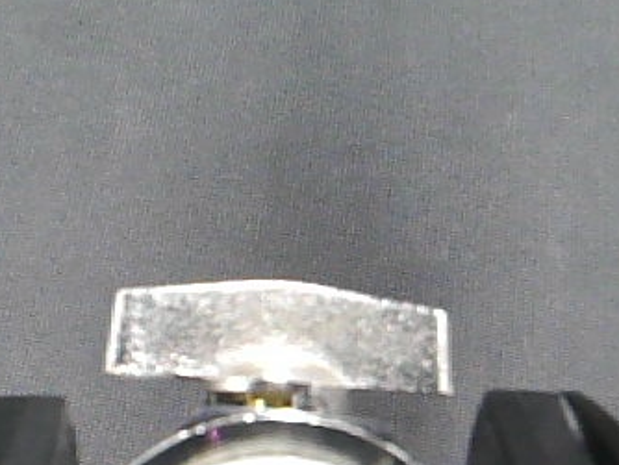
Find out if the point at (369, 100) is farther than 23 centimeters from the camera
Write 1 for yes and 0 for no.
1
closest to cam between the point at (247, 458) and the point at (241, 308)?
point at (247, 458)
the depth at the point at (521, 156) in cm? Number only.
47.3
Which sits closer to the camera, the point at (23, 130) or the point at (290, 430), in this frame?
point at (290, 430)
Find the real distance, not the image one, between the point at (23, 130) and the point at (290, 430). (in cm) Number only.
38.5
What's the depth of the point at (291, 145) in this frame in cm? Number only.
46.3
